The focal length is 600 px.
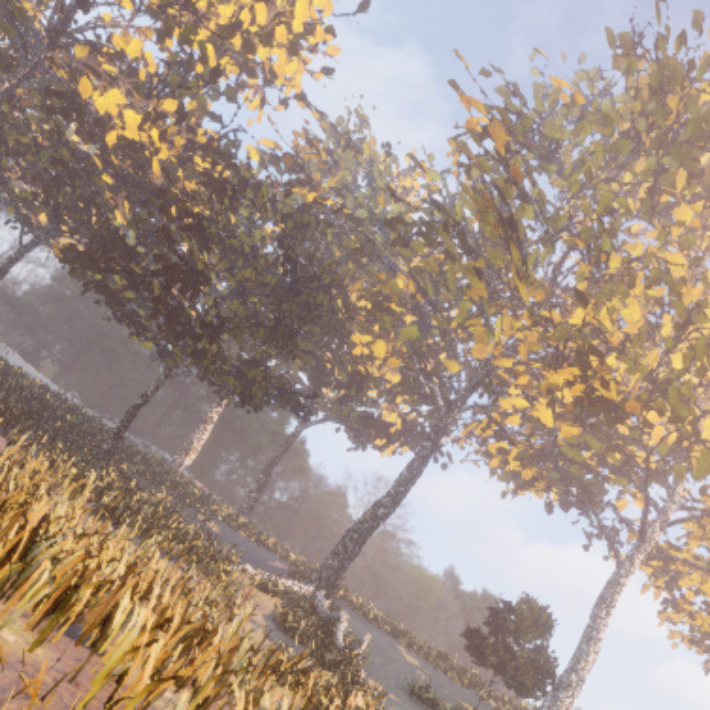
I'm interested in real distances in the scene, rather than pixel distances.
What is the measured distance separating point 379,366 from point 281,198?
1447cm

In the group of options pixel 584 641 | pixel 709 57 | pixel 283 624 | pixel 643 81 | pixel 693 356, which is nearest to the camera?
pixel 283 624

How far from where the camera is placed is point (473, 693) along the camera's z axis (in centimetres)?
3341

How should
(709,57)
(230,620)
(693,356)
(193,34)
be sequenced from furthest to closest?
(709,57) > (193,34) > (693,356) > (230,620)

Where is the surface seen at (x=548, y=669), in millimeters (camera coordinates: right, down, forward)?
(9389, 15227, 27309)

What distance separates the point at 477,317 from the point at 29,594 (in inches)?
1027

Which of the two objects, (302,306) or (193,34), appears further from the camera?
(302,306)

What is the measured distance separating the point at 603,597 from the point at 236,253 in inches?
1070

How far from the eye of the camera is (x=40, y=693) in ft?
18.8

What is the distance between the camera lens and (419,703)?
25.1 meters

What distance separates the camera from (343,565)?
32790mm

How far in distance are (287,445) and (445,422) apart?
697 inches

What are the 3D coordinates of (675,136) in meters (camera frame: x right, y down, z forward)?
(19.97, -13.30, 38.69)

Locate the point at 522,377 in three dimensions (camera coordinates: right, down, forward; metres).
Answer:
(8.84, 1.34, 31.43)

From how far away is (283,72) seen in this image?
134ft

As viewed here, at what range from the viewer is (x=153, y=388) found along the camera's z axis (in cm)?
3193

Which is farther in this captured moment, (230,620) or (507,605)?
(507,605)

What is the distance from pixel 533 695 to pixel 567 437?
13015 millimetres

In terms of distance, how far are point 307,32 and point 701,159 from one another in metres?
26.6

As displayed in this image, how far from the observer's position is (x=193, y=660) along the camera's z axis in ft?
31.8

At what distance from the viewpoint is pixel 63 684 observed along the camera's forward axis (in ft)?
20.9

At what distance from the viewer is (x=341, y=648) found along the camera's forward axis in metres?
21.4

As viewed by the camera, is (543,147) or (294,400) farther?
(543,147)
